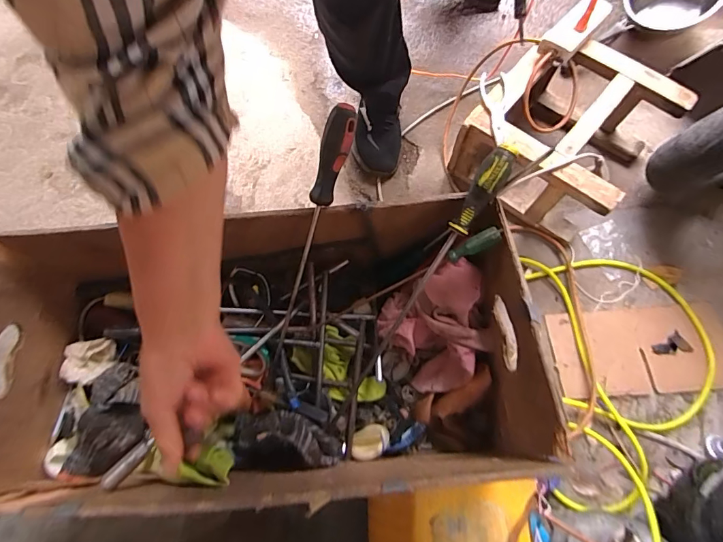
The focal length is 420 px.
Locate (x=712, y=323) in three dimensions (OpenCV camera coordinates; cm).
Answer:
(59.4, 8.4, 76.8)

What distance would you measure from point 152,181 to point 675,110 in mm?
813

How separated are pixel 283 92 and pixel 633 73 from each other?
66.7 centimetres

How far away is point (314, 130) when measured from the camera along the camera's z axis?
87.9cm

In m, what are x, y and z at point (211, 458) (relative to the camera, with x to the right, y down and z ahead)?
(-0.151, 0.185, 0.421)

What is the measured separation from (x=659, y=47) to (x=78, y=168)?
1.12m

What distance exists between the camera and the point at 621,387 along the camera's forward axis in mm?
752

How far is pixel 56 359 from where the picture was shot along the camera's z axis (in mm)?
537

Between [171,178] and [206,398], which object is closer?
[171,178]

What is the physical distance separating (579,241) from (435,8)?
2.077ft

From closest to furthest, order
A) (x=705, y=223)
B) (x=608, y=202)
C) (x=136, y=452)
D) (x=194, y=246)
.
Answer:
(x=194, y=246) < (x=136, y=452) < (x=608, y=202) < (x=705, y=223)

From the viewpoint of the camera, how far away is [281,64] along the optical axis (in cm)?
93.1

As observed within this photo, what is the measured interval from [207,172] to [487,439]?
480mm

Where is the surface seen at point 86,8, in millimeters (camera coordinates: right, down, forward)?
(-138, -132, 190)

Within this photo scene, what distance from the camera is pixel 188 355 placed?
0.34m

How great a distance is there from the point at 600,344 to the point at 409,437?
0.42 metres

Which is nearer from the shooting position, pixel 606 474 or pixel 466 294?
pixel 466 294

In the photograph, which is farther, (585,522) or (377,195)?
(377,195)

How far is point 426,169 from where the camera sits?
863 mm

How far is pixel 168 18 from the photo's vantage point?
21.5cm

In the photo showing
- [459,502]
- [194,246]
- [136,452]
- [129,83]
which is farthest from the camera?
[459,502]

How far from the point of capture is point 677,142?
2.144ft

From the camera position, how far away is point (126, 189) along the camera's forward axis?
0.27 m
